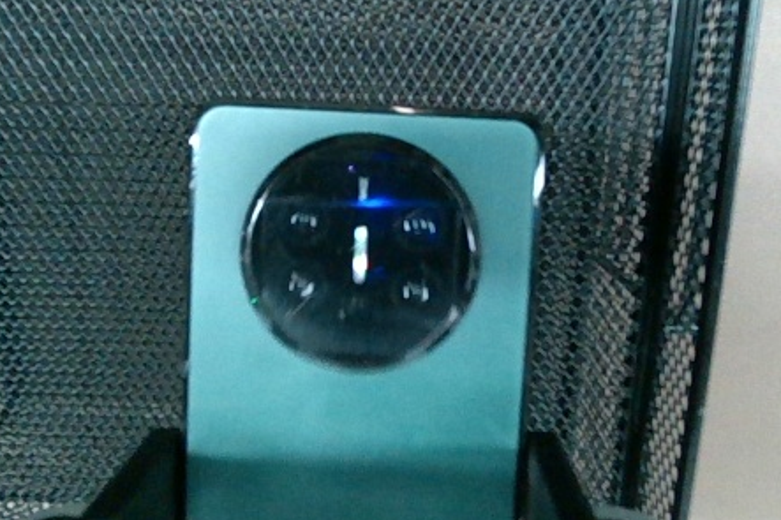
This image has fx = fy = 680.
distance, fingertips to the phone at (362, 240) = 0.062 m
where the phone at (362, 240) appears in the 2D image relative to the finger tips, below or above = above
